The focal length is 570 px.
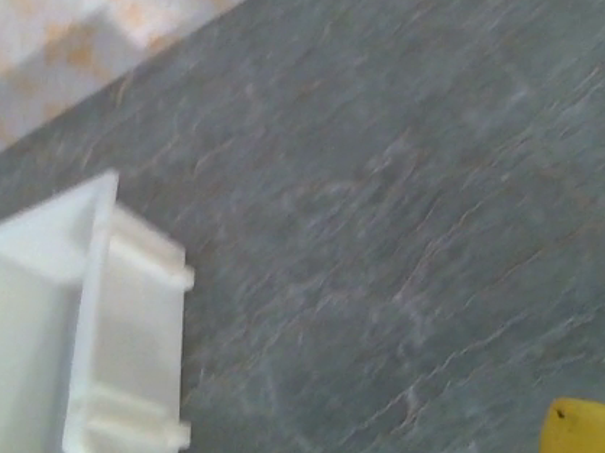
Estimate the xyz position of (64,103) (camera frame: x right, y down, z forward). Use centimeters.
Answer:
(-23.5, -12.2, 53.8)

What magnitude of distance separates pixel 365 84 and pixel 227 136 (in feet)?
0.332

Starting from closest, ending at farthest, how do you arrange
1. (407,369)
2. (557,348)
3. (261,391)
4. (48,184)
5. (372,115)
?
1. (557,348)
2. (407,369)
3. (261,391)
4. (372,115)
5. (48,184)

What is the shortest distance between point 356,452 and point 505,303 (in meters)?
0.089

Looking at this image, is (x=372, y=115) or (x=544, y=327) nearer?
(x=544, y=327)

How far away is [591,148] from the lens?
259 mm

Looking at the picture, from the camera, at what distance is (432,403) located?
24.1 cm

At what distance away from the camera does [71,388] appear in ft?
0.770

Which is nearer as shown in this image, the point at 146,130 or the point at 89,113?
the point at 146,130

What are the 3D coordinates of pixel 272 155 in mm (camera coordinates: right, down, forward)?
(-19, -45, 356)

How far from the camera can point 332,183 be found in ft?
1.056

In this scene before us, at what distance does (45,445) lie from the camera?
1.080 feet

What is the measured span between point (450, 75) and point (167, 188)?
0.658ft

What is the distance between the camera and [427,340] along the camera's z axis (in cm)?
25.4

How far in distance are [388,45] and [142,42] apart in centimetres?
26.0

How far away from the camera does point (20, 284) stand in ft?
1.140

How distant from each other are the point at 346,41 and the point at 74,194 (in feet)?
0.653

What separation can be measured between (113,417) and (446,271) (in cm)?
16.0

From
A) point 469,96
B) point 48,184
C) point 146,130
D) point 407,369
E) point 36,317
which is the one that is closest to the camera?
point 407,369

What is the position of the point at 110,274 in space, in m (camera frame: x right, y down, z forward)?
(-0.095, 0.024, 0.274)

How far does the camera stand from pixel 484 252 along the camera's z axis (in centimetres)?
26.0

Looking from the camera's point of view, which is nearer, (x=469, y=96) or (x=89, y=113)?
(x=469, y=96)

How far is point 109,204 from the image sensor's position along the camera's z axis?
28.4 cm
